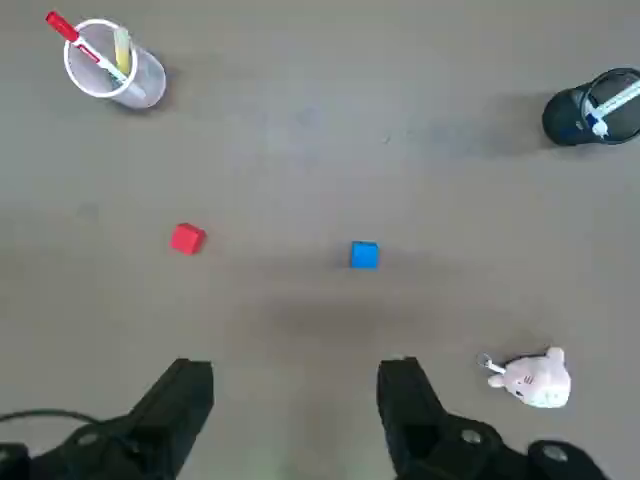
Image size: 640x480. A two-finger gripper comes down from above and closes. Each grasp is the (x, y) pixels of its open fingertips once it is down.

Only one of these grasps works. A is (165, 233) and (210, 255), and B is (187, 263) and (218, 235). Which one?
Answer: A

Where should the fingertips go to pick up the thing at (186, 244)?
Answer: [[182, 254], [200, 219]]

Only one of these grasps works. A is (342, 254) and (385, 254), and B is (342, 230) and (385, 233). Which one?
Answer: A

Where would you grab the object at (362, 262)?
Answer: [[345, 252], [382, 253]]

